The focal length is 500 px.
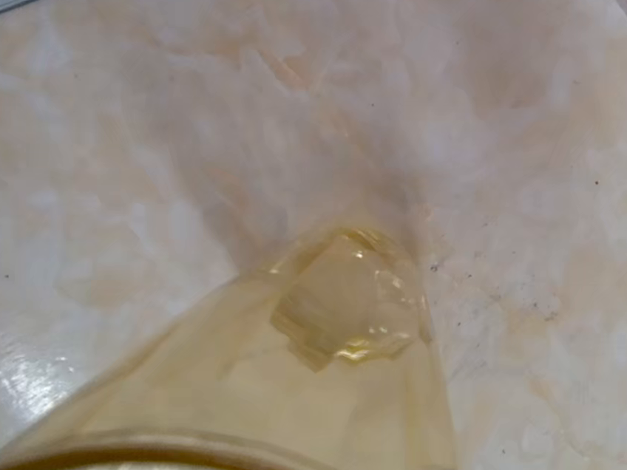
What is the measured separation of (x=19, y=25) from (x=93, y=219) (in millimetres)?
68

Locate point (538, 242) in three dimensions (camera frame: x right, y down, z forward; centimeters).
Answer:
(10.9, 0.4, 22.3)

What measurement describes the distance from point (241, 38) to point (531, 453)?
217 mm

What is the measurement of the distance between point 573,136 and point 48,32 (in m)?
0.219

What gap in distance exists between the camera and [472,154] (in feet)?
0.727

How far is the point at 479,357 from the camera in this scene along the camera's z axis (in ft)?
0.724

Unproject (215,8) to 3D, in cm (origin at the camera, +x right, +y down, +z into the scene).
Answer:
(-3.5, -8.4, 21.6)

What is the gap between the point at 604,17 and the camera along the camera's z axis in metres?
0.226

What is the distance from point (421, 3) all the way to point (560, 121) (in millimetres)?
85

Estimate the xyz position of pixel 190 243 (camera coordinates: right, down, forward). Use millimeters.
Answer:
(-43, 3, 214)

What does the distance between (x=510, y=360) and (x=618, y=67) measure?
0.501 feet

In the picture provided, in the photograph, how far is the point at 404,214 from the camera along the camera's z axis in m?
0.219

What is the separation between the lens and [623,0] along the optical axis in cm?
22.3

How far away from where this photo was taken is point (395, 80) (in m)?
0.220

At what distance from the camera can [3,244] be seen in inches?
8.30

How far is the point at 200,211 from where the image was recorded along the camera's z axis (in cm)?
21.5

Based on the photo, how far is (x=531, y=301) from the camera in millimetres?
223

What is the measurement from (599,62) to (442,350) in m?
0.158
